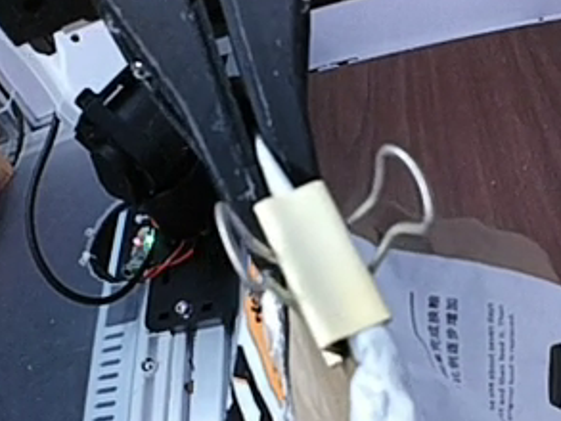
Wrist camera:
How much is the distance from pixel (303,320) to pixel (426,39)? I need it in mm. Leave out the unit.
570

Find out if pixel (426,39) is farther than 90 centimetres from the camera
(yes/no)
no

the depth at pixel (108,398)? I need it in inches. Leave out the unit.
17

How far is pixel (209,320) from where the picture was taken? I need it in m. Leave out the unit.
0.44

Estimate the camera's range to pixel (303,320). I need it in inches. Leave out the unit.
4

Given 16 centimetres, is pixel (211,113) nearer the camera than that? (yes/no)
yes

